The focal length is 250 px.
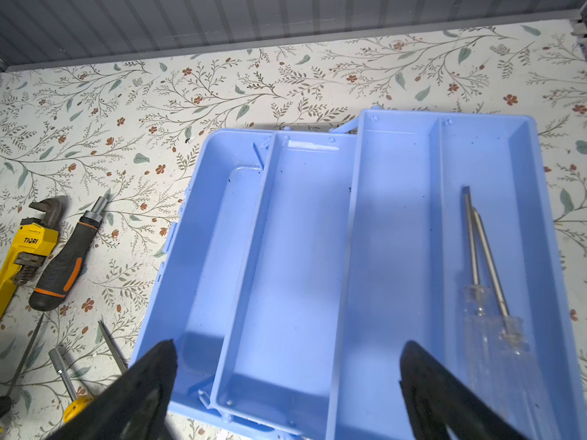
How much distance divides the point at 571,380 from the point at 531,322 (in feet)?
0.10

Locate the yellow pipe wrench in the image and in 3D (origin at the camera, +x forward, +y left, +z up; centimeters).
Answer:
(3,283), at (33.4, 40.3, -8.3)

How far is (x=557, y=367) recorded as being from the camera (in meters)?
0.14

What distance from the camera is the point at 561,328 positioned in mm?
141

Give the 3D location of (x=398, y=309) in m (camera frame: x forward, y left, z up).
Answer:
(0.170, -0.071, -0.057)

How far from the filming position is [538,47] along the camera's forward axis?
353mm

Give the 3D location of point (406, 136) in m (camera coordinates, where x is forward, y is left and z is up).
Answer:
(0.213, -0.097, 0.067)

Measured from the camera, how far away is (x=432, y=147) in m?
0.20

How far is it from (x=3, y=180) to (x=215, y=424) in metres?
0.56

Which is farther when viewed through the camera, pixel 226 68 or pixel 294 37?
pixel 294 37

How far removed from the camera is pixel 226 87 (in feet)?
1.38

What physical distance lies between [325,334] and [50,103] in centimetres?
65.7

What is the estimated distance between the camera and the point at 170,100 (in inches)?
16.87

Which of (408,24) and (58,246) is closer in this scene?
(58,246)

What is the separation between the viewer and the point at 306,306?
212 millimetres

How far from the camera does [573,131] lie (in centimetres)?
30.7

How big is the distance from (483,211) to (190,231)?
0.28 meters

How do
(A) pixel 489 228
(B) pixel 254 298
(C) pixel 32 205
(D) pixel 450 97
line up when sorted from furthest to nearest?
(C) pixel 32 205 → (D) pixel 450 97 → (B) pixel 254 298 → (A) pixel 489 228
